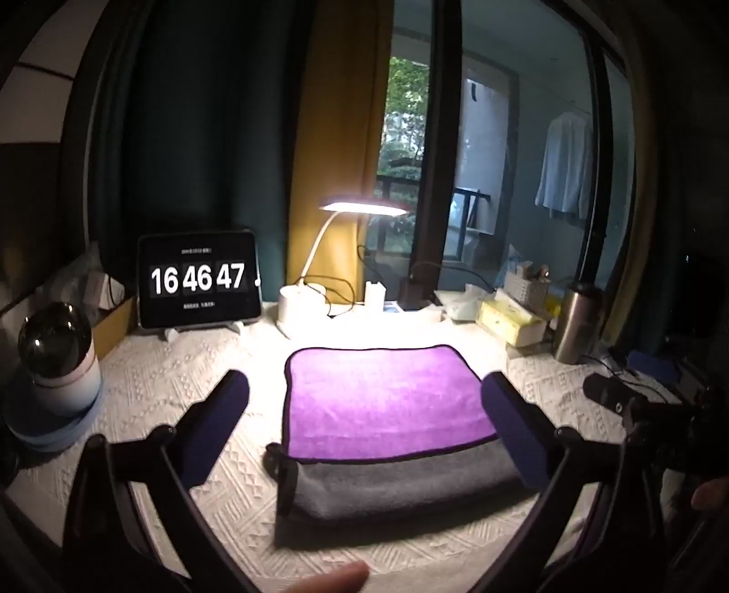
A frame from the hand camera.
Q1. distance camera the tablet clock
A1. 468 millimetres

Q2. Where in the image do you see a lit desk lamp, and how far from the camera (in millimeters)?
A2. (365, 208), 387 millimetres

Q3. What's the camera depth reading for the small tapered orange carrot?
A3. no small tapered orange carrot in view

